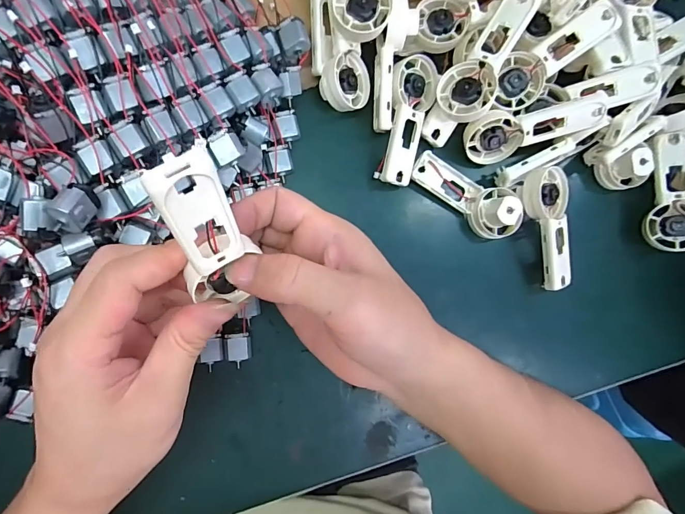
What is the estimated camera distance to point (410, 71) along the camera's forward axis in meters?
0.30

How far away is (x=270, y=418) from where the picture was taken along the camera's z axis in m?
0.29

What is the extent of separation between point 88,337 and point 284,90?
20.4 centimetres

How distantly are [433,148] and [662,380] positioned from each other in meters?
0.47

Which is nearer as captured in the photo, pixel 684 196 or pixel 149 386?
pixel 149 386

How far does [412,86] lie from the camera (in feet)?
1.00

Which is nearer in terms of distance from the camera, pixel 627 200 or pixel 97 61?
pixel 97 61

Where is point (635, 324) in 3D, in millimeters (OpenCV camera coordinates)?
(245, 57, 368)

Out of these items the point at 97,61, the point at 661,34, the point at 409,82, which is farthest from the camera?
the point at 661,34

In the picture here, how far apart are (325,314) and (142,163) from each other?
14.9cm

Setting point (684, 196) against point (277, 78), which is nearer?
point (277, 78)

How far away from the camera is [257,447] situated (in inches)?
11.48

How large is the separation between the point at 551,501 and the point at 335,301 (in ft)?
0.73

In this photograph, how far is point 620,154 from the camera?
34.0 cm

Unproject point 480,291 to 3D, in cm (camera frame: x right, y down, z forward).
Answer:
(11.3, 2.9, 35.0)

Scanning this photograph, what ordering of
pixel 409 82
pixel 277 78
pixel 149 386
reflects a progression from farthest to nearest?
pixel 409 82
pixel 277 78
pixel 149 386

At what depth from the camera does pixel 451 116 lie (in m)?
0.31

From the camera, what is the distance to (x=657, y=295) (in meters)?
0.37

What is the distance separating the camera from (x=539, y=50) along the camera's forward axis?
30.3cm

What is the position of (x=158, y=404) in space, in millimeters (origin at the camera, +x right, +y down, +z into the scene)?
(-83, 66, 172)

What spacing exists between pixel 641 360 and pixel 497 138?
0.742 ft

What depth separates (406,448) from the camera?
1.001ft

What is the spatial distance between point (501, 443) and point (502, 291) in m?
0.13
